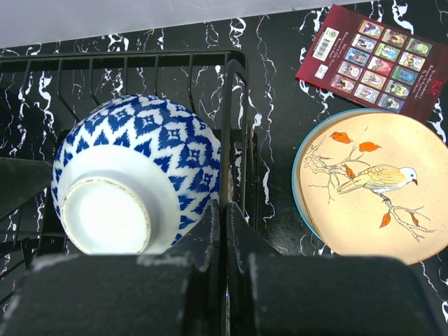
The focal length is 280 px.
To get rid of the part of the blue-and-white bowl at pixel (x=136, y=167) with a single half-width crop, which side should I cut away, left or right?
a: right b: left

b

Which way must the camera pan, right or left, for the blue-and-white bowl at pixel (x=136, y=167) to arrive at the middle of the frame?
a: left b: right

a

